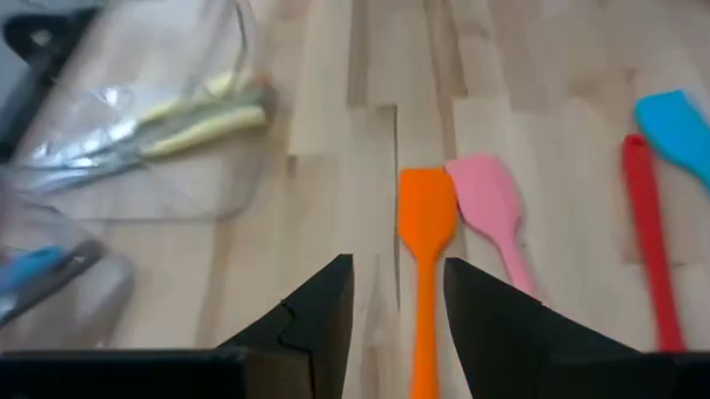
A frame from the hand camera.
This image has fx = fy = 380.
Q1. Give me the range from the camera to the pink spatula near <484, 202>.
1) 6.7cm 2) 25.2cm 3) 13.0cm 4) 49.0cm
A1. 2

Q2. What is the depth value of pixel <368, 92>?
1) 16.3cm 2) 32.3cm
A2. 2

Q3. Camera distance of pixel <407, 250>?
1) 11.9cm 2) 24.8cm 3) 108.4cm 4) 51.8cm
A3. 2

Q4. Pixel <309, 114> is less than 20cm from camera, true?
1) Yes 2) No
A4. 2

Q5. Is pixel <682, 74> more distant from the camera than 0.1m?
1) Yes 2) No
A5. 1

